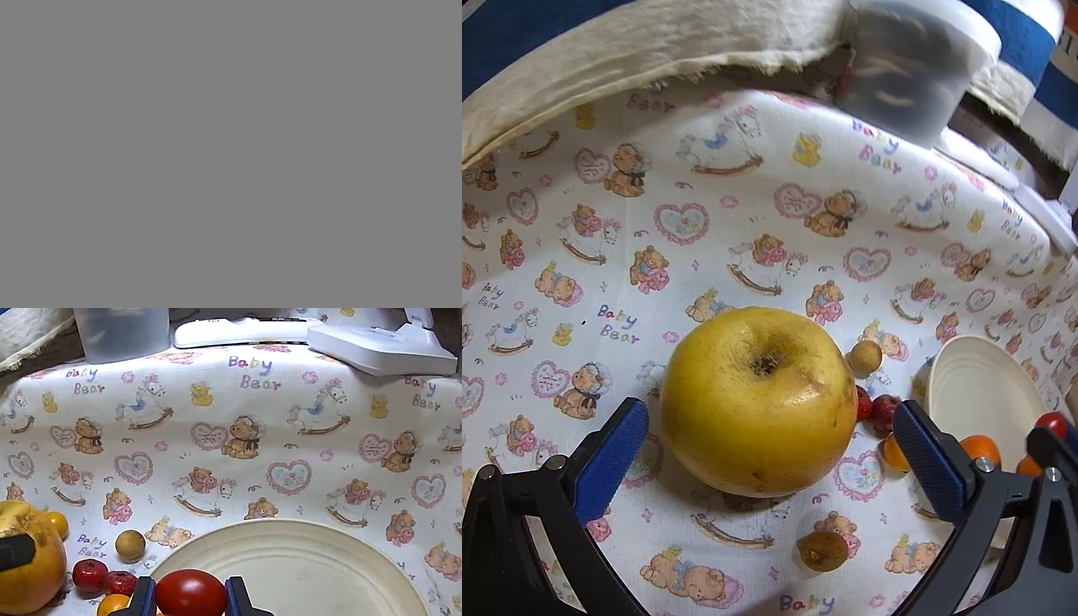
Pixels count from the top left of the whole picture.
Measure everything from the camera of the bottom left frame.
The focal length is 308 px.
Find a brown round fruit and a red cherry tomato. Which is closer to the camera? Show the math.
Brown round fruit: pixel (130, 545), depth ≈ 24.0 cm
Red cherry tomato: pixel (190, 598), depth ≈ 10.7 cm
Comparison: 10.7 < 24.0
Closer: red cherry tomato
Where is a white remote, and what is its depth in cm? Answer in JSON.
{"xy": [241, 331], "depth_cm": 22.5}
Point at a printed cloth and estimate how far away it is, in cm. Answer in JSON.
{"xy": [291, 469], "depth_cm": 23.6}
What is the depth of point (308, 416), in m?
0.205
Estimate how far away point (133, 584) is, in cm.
20.7
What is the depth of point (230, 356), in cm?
19.9
